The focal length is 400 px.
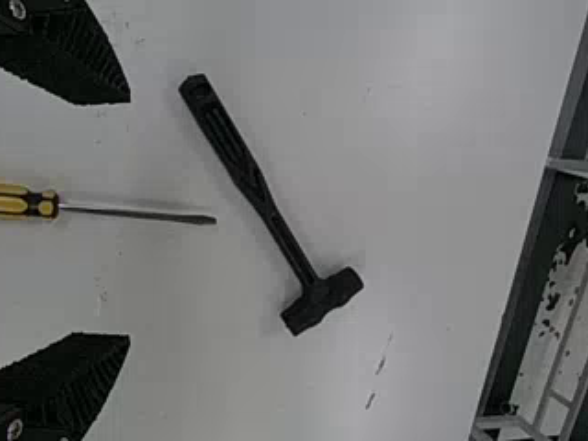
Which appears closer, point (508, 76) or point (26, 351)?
point (26, 351)

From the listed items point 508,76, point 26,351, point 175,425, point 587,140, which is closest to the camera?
point 26,351

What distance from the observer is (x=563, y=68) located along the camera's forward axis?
0.38 meters

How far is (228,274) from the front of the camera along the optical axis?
30.6 cm

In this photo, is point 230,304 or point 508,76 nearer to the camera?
point 230,304

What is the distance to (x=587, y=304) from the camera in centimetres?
168.8

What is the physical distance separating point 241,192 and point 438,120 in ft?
0.59

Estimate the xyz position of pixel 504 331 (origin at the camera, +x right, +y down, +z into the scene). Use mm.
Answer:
(801, 425, 1547)

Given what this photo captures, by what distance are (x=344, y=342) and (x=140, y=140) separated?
240 millimetres

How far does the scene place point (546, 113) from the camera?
38.1cm

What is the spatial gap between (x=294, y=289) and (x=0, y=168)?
22.2cm

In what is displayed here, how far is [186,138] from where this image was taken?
0.27 metres

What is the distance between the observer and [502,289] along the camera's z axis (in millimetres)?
412

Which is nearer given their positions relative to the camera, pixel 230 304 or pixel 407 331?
pixel 230 304

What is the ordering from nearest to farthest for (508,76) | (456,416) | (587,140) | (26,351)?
1. (26,351)
2. (508,76)
3. (456,416)
4. (587,140)

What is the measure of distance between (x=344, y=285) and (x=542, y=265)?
152.1cm

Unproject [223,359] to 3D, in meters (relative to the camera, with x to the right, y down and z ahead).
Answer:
(-0.057, 0.112, 0.320)

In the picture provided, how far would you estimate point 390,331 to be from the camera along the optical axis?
37.4cm

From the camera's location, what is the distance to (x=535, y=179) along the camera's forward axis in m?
0.39

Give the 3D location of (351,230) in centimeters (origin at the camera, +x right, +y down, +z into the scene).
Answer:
(4.8, 0.8, 33.5)

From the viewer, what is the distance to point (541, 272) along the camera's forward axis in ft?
5.07

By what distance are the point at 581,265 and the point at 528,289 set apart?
0.921 ft

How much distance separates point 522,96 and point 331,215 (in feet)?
0.69
